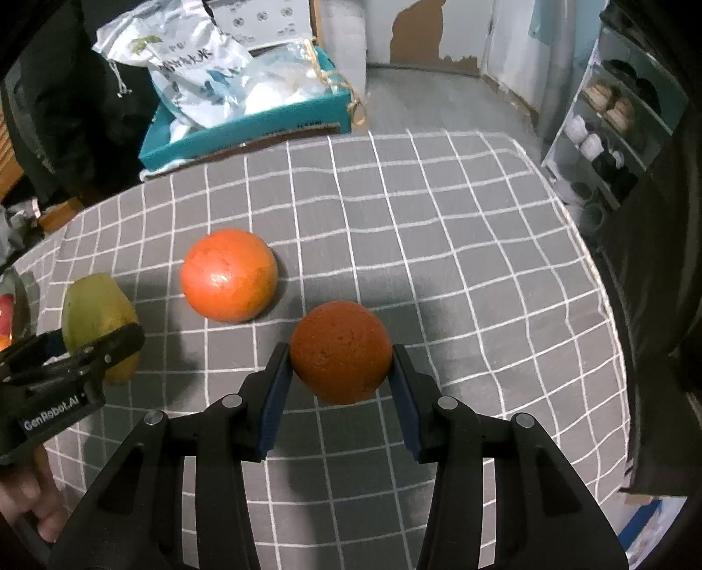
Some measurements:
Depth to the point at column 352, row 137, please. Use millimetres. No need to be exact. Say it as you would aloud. Two hundred thirty-five millimetres
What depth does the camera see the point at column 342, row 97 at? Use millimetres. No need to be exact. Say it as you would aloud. Three hundred thirty-one millimetres
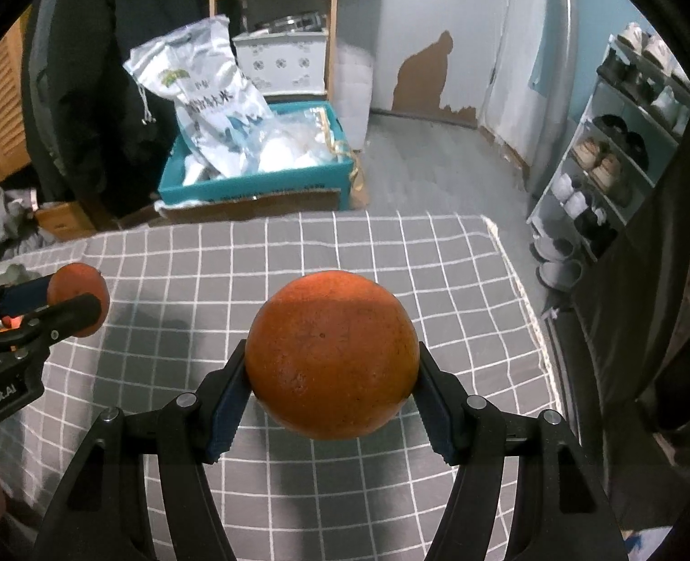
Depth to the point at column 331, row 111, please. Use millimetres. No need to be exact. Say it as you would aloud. Five hundred forty-two millimetres
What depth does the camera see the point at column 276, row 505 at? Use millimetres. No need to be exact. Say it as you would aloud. One hundred seventy-two millimetres
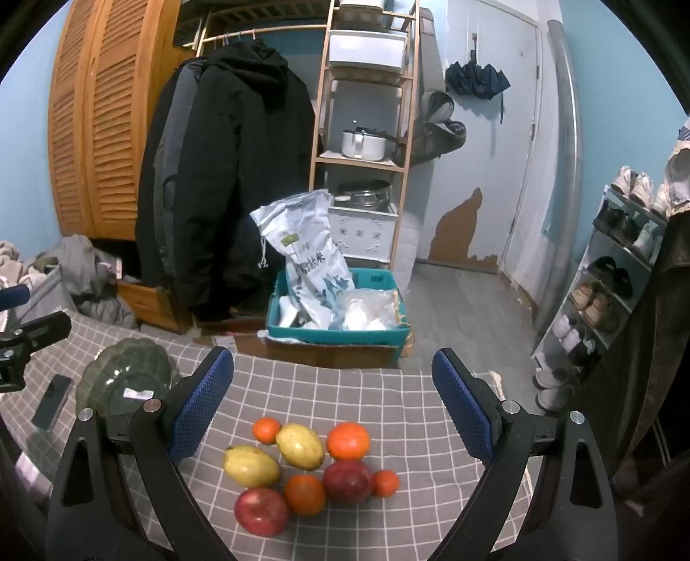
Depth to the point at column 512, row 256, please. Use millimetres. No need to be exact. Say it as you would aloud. One thousand five hundred sixty-seven millimetres
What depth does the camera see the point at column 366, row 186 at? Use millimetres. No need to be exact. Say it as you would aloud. Nine hundred twenty-two millimetres
